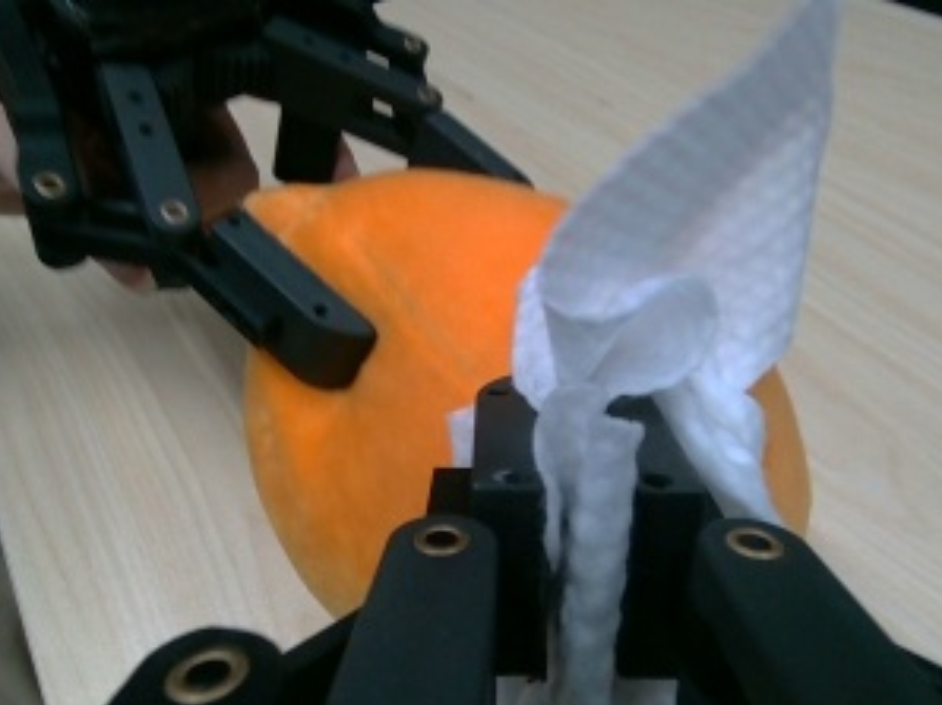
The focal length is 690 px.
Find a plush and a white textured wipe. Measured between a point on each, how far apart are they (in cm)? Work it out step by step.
Plush: at (422, 241), depth ≈ 12.8 cm
White textured wipe: at (659, 292), depth ≈ 9.6 cm
Difference in the image plane ≈ 3.9 cm
Depth difference = 12.8 − 9.6 = 3.2 cm
Total distance = √(difference in the image plane² + depth difference²) = √(3.9² + 3.2²) = 5.0 cm
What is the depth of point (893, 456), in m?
0.23
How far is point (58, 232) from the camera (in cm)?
13.5
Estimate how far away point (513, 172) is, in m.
0.19
